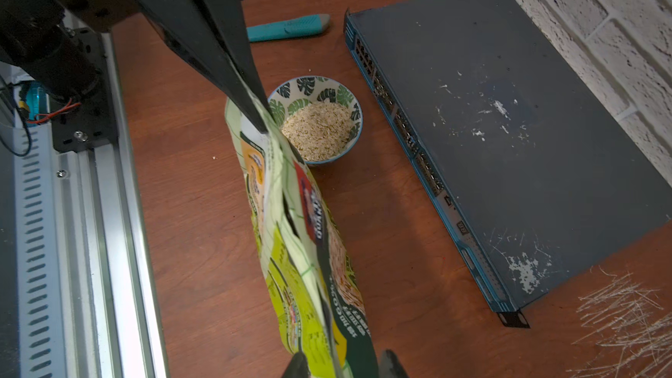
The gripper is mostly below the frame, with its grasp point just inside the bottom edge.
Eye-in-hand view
How far are you from the leaf-patterned white bowl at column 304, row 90? Measure from the fingertips.
(A) 22.8cm
(B) 33.9cm

B

